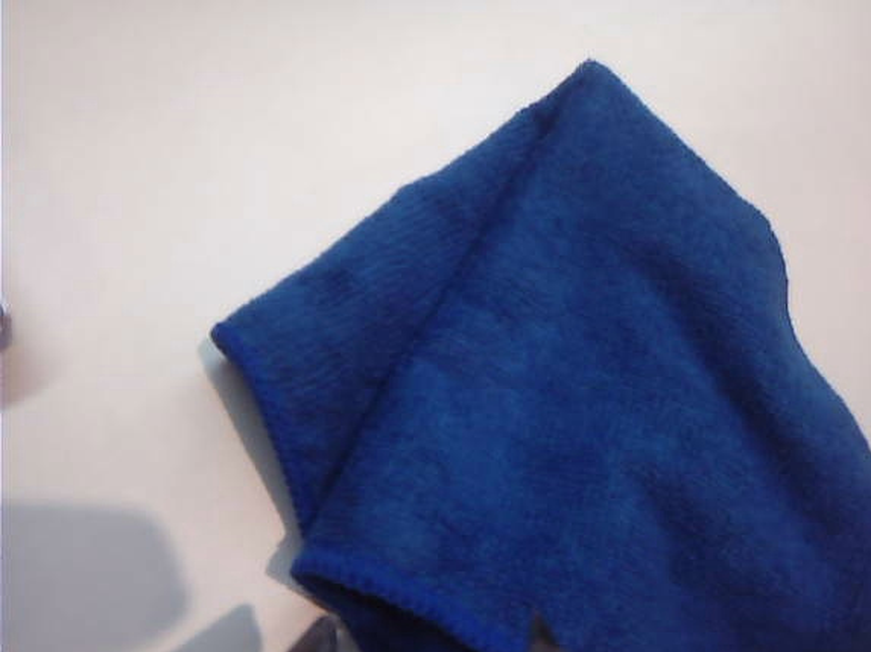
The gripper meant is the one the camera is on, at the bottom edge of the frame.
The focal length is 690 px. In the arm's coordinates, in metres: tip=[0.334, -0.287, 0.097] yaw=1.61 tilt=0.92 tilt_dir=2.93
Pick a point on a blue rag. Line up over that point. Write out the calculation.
Blue rag: at (541, 395)
Going straight down, the gripper lands at: (372, 640)
Offset right in the picture: about 0.033 m
Offset up in the picture: about 0.055 m
Picture right, in the arm's axes = (cos(yaw), sin(yaw)) = (cos(1.61), sin(1.61)) = (-0.039, 0.999)
Picture up, in the arm's axes = (-sin(yaw), cos(yaw)) = (-0.999, -0.039)
Move = offset right * picture right + offset up * picture up = 0.033 * (-0.039, 0.999) + 0.055 * (-0.999, -0.039) = (-0.056, 0.031) m
Goal = tip + move = (0.334, -0.287) + (-0.056, 0.031) = (0.278, -0.256) m
Distance to move = sqrt((-0.056)^2 + 0.031^2) = 0.064 m
Already lined up (within 0.02 m)? 0.064 >= 0.02, so no
